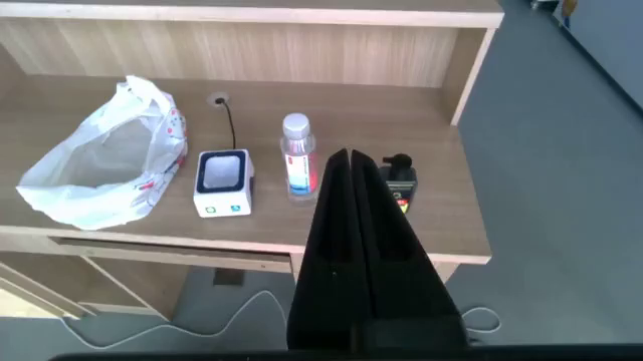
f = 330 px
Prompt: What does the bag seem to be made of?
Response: The bag seems to be made of thin plastic.

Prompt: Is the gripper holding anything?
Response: No, the gripper's jaws are closed and don't appear to be holding anything.

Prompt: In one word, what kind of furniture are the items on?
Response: Desk

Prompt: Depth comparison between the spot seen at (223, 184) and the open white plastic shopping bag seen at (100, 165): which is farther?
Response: The open white plastic shopping bag

